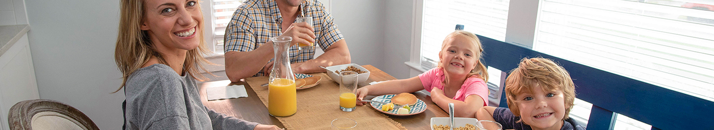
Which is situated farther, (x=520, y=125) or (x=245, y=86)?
(x=245, y=86)

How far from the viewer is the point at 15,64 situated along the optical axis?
2016 millimetres

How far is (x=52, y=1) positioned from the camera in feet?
7.69

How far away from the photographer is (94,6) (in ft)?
8.04

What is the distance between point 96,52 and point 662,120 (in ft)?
9.55

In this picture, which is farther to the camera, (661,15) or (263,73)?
(263,73)

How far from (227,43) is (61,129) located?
98 centimetres

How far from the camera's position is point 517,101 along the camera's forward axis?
1154mm

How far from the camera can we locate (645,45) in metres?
1.54

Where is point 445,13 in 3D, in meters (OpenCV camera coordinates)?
(0.60, -0.34, 2.68)

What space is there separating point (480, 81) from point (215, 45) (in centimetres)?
202

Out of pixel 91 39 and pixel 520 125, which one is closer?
pixel 520 125

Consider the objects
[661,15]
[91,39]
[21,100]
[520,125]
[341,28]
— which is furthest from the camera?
[341,28]

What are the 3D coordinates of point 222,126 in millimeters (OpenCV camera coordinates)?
(-411, 187, 1217)

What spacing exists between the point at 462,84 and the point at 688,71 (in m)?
0.78

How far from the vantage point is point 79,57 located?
8.29 feet

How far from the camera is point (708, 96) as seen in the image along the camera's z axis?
1.36 m

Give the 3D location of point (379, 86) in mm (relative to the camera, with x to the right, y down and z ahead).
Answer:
(89, 83, 1561)

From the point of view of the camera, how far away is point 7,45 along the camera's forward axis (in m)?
1.78

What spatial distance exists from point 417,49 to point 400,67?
36 cm

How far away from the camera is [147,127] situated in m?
0.84

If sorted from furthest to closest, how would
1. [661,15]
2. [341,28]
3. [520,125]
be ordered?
[341,28] > [661,15] > [520,125]

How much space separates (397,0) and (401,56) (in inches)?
18.1
